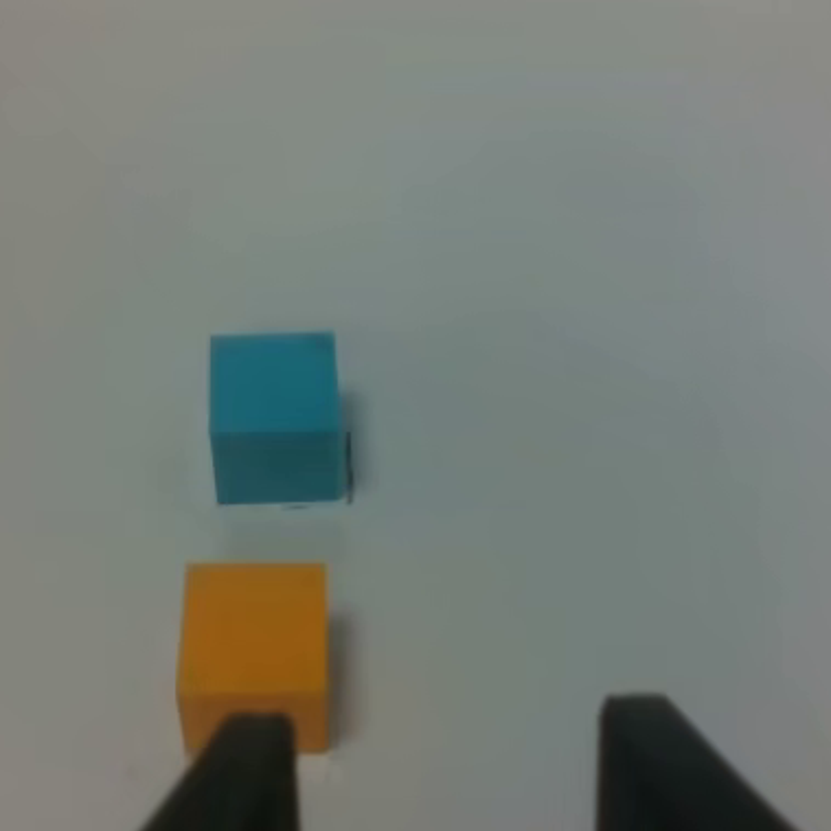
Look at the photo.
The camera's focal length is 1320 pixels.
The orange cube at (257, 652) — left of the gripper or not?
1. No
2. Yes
2
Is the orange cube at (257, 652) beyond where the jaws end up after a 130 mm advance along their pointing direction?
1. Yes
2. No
1
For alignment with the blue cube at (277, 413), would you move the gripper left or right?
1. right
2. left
2
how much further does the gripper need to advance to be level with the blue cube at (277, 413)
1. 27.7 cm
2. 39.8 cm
1
